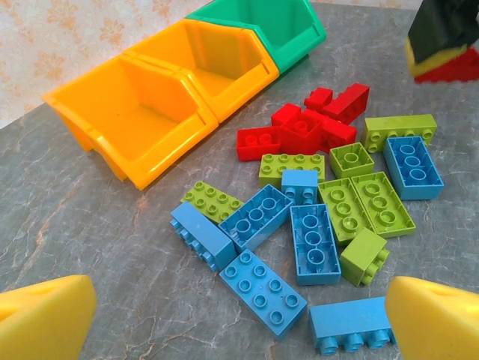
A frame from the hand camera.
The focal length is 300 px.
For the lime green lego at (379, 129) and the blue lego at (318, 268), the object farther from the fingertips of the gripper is the lime green lego.
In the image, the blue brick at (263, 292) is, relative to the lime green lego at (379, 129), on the left.
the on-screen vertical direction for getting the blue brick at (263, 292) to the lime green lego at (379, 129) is up
